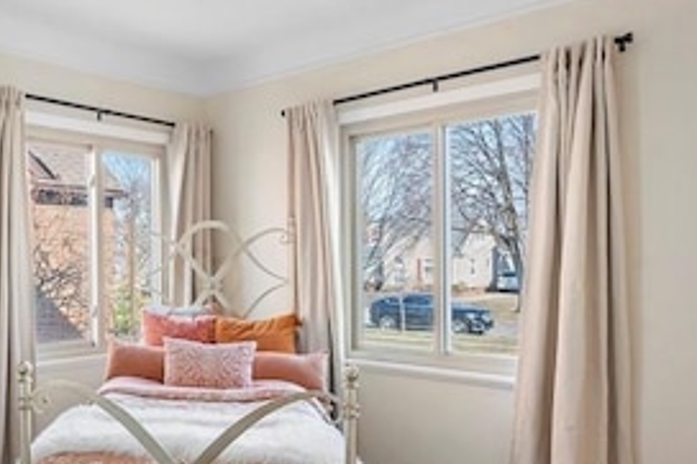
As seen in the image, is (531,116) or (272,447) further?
(531,116)

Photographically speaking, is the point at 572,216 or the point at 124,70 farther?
the point at 124,70

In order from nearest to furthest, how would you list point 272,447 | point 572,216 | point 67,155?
1. point 272,447
2. point 572,216
3. point 67,155

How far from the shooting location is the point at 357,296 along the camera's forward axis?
14.0ft

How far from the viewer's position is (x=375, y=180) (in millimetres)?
4267

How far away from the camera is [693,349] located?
3224mm

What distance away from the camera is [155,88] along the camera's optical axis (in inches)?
172

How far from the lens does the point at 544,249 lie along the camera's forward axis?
3.43m

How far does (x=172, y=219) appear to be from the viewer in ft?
14.3

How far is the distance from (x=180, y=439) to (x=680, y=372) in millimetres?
2135

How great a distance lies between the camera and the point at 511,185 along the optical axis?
3.86 meters

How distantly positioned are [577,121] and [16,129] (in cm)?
269

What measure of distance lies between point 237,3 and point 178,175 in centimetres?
120

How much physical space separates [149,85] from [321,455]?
2950mm

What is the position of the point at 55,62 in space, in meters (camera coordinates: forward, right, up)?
(3.72, -1.68, 0.98)

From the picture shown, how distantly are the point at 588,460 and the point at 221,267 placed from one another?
2180 mm

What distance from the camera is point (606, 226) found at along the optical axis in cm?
334

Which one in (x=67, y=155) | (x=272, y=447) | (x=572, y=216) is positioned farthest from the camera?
(x=67, y=155)

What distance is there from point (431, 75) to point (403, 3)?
0.41 meters

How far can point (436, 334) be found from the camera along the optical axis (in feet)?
13.2

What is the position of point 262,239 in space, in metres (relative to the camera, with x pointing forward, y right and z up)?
(4.39, -0.57, -0.05)

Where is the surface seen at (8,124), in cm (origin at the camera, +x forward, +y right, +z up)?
(337, -180, 58)

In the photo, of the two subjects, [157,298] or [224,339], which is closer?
[224,339]
